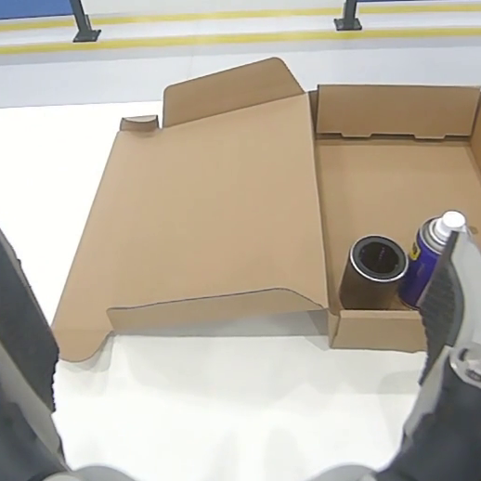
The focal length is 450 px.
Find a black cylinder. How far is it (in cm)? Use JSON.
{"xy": [377, 264], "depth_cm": 40.9}
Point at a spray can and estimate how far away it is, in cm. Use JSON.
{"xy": [431, 237], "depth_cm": 36.8}
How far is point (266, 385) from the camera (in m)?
0.39
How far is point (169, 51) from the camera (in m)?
2.35
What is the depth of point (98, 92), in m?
2.15
